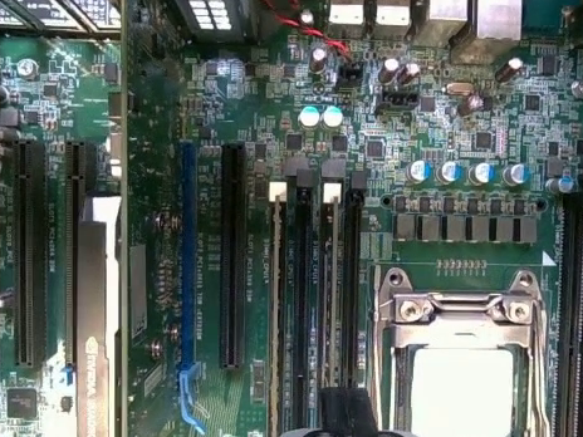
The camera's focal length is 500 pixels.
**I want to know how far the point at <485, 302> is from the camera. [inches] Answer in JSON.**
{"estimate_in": 8.0}

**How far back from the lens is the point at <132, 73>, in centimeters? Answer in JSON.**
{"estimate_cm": 14.0}

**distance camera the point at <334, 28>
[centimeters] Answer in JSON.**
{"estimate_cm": 19.7}

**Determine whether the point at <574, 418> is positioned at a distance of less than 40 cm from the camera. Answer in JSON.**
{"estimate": true}

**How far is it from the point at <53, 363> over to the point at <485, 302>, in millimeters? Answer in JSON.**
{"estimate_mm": 182}

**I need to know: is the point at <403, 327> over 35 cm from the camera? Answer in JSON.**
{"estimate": false}

